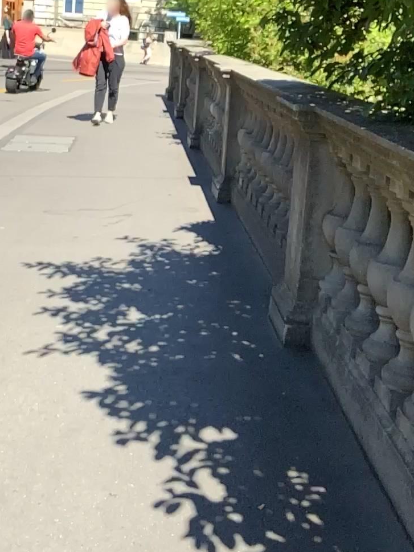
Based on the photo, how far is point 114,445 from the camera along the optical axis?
3.04 meters

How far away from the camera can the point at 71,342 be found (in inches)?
154

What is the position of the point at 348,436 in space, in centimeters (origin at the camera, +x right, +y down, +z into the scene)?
(48, 54, 317)

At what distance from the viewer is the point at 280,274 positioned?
16.0ft

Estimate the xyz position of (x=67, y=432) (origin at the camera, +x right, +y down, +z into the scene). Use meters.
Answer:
(-0.47, 0.52, 3.11)

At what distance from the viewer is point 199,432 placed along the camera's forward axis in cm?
315

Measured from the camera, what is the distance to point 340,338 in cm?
362

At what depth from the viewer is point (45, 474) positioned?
283 cm

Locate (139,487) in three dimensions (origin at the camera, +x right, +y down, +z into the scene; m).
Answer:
(-0.20, 0.62, 2.78)

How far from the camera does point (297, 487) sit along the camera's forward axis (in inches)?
111

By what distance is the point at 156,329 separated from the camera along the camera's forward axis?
4151mm

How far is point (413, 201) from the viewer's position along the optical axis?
8.89 feet
